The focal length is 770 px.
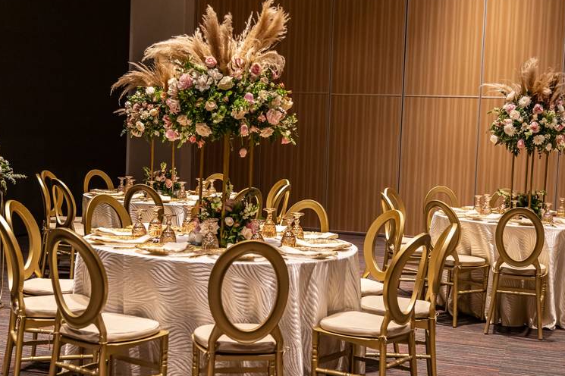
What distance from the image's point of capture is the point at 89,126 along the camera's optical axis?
453 inches

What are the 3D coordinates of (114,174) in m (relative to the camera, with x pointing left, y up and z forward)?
(2.69, 0.21, 12.33)

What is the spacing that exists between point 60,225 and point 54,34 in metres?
4.62

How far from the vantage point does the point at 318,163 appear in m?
11.3

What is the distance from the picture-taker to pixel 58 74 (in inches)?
423

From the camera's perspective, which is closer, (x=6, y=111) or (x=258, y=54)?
(x=258, y=54)

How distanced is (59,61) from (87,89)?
75 cm

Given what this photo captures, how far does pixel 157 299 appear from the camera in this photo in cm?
375

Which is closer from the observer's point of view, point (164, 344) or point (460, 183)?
point (164, 344)

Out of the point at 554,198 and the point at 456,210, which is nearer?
the point at 456,210

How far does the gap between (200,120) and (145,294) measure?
903 millimetres

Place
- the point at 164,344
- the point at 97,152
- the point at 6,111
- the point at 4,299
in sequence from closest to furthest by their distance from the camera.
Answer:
the point at 164,344
the point at 4,299
the point at 6,111
the point at 97,152

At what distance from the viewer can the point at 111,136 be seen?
12124 mm

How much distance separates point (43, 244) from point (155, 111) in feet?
10.8

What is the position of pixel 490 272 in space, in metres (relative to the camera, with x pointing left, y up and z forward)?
(-1.69, -0.69, 6.20)

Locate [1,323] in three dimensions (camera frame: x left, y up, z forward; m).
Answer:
(2.05, -0.99, 5.63)

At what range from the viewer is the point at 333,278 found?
399 cm

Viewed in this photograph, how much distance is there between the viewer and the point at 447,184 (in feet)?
35.3

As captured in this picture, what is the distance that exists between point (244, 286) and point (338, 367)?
35.8 inches

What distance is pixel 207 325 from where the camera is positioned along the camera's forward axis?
142 inches

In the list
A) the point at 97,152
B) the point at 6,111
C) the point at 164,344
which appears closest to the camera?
the point at 164,344

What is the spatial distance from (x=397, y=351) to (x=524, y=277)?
162cm

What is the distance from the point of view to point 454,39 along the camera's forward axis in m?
10.6
